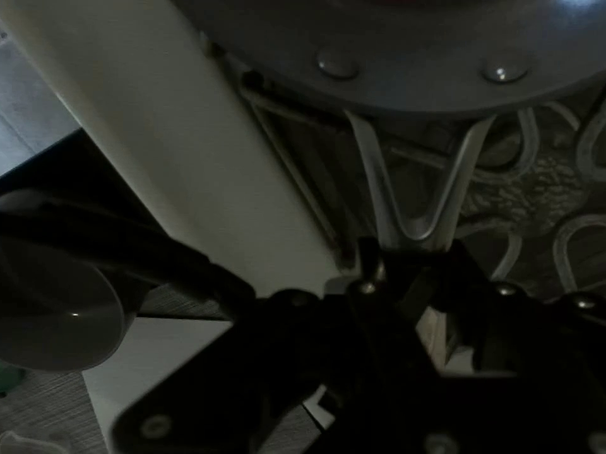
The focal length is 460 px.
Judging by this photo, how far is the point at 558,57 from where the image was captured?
0.143 metres

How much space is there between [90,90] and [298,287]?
151 mm

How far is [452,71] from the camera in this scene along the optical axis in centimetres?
15.4

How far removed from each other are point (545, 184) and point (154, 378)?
0.496 meters

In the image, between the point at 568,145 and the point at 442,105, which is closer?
the point at 442,105

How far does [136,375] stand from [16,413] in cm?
18.7

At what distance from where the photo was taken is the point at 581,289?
11.20 inches

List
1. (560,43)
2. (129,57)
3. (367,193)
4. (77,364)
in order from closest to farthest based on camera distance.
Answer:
(560,43) → (129,57) → (367,193) → (77,364)

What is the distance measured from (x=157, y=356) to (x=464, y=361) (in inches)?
14.61

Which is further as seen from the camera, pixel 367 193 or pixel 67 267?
pixel 67 267

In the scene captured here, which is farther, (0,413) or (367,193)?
(0,413)

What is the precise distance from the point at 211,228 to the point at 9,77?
1.140m

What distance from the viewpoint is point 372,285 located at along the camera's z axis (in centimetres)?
13.1

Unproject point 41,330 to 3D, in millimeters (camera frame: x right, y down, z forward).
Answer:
(-265, 105, 486)

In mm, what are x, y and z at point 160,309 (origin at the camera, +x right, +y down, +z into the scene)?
(-154, 90, 512)

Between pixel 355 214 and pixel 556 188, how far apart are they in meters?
0.103

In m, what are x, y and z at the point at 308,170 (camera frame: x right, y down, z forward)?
(0.003, -0.030, 0.245)

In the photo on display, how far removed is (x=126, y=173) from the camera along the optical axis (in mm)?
240

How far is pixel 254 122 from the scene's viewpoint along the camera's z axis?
9.05 inches

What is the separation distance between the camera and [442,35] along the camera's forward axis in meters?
0.160

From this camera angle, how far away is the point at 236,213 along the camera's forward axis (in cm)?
25.3

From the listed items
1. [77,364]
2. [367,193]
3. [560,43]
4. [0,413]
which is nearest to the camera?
[560,43]

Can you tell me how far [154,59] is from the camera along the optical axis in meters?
0.214
